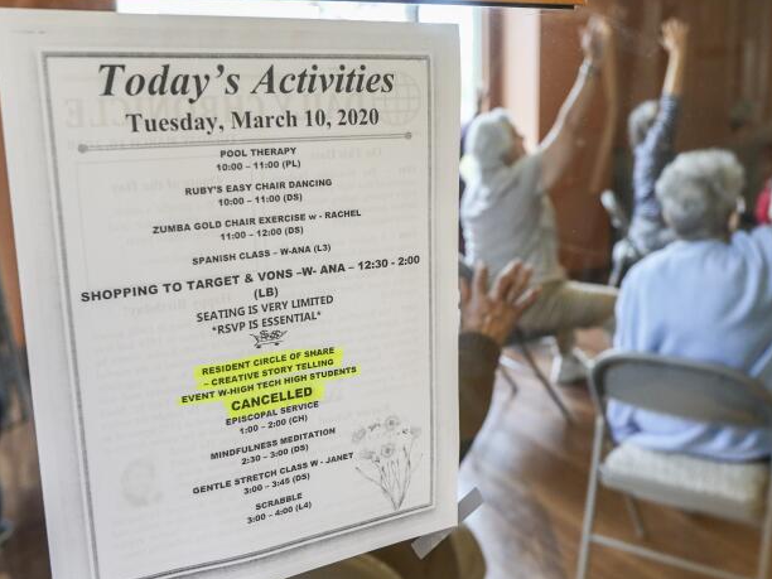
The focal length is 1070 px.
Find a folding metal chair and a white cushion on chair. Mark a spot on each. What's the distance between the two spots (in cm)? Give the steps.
Folding metal chair: pixel (686, 469), depth ≈ 259.5 cm
White cushion on chair: pixel (689, 481), depth ≈ 258.2 cm
Difference across the image ≈ 2.5 cm
Depth difference = 259.5 − 258.2 = 1.3 cm
Total distance = √(difference across the image² + depth difference²) = √(2.5² + 1.3²) = 2.8 cm
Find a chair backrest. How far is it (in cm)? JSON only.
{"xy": [686, 391], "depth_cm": 249.6}
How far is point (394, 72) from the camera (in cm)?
123.1
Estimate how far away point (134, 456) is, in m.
1.192
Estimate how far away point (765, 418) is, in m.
2.463
